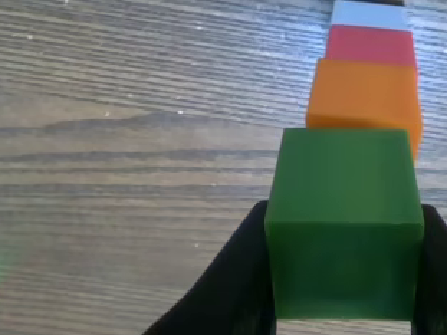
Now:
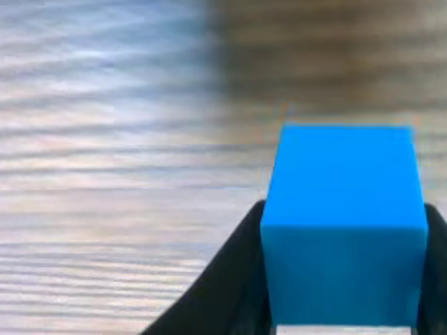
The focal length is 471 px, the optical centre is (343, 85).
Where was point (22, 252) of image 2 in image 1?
hidden
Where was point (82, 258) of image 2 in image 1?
hidden
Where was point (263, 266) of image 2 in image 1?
on the gripper
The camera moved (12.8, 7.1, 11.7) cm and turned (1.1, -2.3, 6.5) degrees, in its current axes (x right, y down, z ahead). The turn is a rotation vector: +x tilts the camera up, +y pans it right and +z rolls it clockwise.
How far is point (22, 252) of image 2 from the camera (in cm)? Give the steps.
Match in image 1: hidden, so can't triangulate
Estimated depth ≈ 13.5 cm
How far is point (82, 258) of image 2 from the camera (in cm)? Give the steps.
Match in image 1: hidden, so can't triangulate
Estimated depth ≈ 13.5 cm
